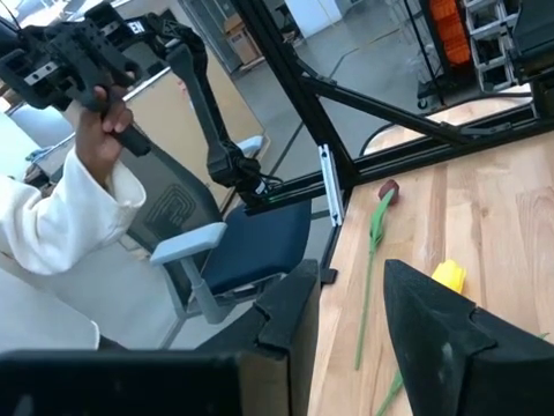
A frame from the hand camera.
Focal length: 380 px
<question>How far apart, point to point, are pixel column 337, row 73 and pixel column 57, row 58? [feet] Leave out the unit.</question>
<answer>14.2</answer>
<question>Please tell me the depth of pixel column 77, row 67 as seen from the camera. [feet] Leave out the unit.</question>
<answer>1.5</answer>
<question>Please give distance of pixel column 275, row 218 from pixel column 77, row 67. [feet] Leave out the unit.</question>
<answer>3.3</answer>
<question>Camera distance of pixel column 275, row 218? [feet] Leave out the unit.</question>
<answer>4.6</answer>
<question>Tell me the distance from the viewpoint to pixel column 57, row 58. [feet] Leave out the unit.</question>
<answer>1.5</answer>
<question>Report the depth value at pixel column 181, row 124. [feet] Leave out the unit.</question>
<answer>9.8</answer>
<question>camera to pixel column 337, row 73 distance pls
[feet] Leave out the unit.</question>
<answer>14.5</answer>
